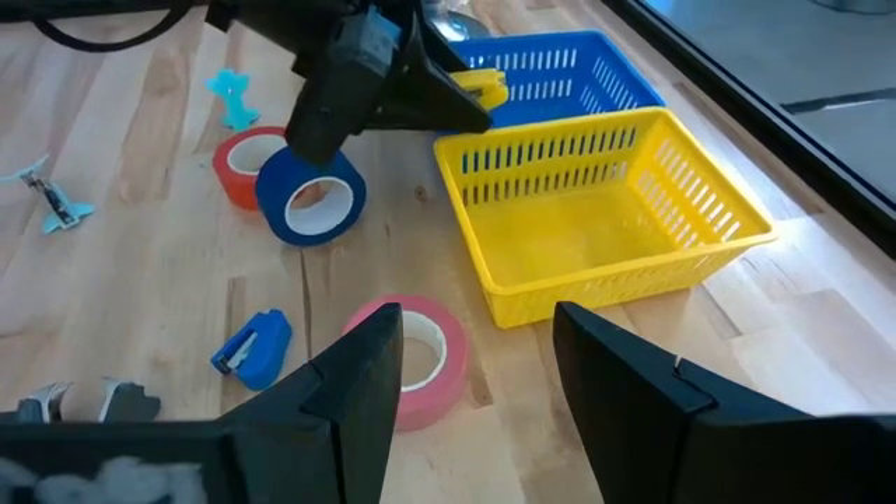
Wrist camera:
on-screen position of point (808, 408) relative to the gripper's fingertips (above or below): Below
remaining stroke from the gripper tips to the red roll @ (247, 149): 22.8 cm
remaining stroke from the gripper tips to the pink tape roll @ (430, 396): 7.1 cm
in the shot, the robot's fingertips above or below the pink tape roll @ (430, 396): Above
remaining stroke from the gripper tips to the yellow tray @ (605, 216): 19.8 cm
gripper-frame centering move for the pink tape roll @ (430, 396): Left by 1.7 cm, down by 7.6 cm
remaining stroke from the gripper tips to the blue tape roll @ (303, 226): 16.9 cm
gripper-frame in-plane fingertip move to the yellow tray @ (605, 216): Right by 9.6 cm, down by 3.0 cm
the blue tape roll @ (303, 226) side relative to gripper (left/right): Left
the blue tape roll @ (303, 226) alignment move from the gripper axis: Left by 9.8 cm, down by 2.7 cm
